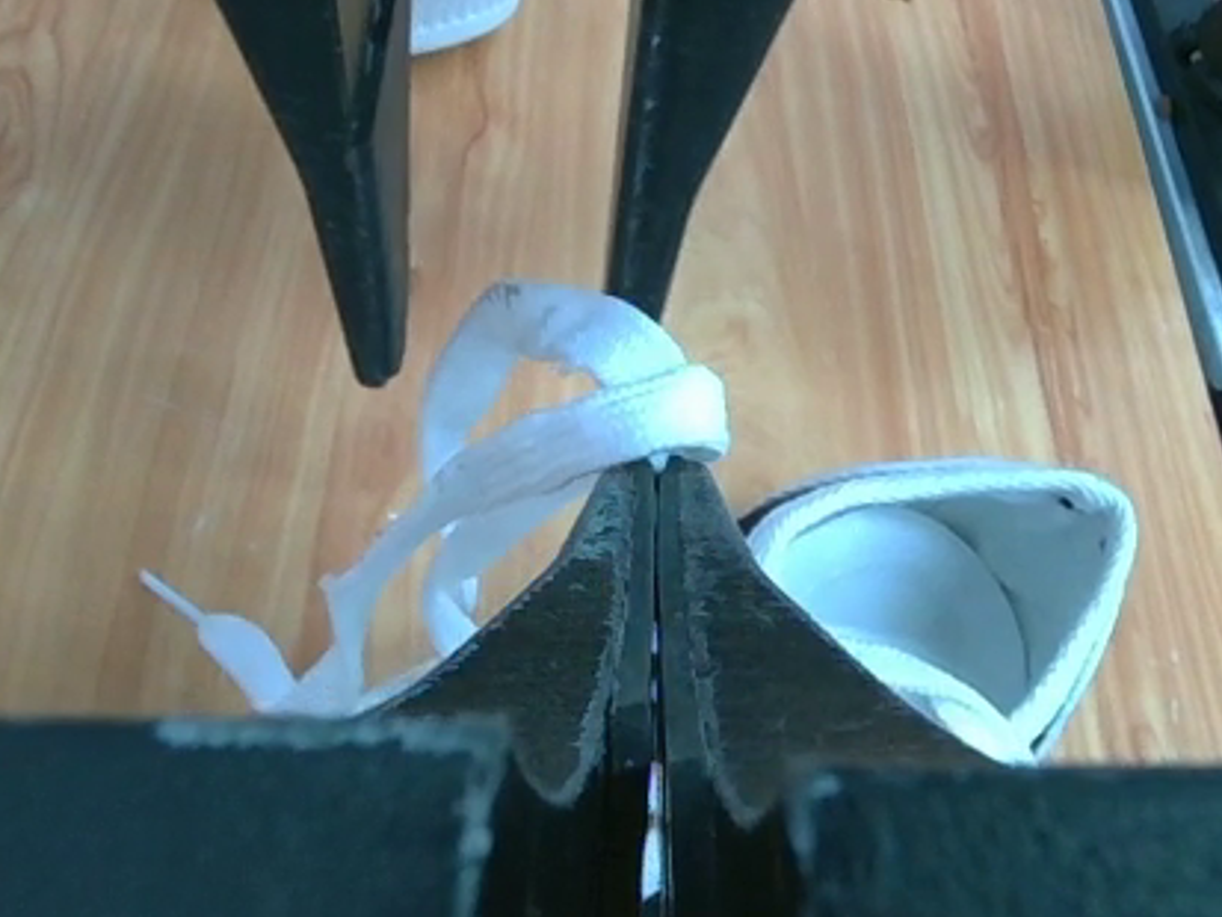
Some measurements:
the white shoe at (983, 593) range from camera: 286 millimeters.
